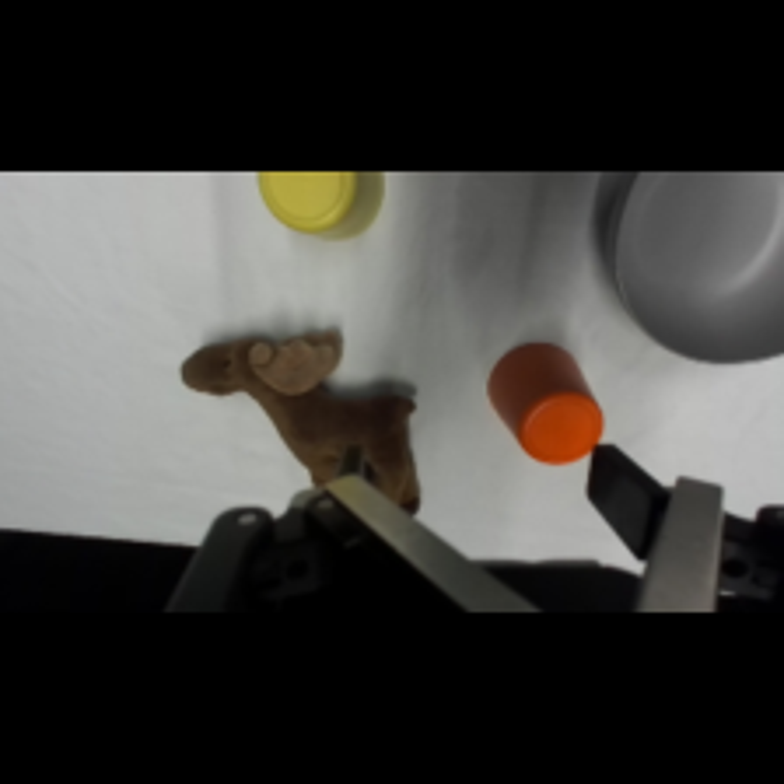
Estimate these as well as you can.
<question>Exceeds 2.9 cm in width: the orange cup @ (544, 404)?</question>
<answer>yes</answer>
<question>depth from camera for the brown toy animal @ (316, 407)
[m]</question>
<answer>roughly 0.337 m</answer>
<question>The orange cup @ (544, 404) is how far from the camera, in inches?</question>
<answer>roughly 11.5 in</answer>
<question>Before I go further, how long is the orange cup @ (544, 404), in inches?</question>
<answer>roughly 3.7 in</answer>
